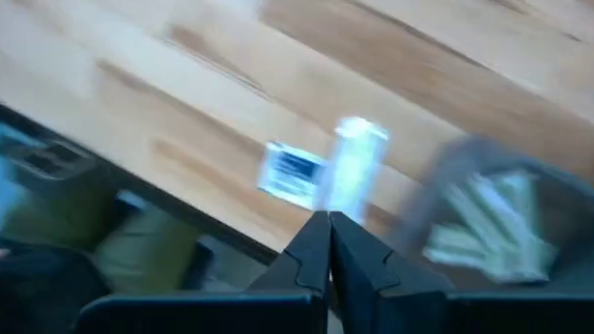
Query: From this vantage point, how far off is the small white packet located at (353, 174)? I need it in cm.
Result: 28 cm
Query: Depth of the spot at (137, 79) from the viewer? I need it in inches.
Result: 11 in
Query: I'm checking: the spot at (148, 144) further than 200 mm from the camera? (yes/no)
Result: yes
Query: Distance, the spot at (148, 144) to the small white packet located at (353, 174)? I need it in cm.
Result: 20 cm
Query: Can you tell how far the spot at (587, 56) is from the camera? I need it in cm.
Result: 21 cm
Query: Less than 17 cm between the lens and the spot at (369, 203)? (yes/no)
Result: no
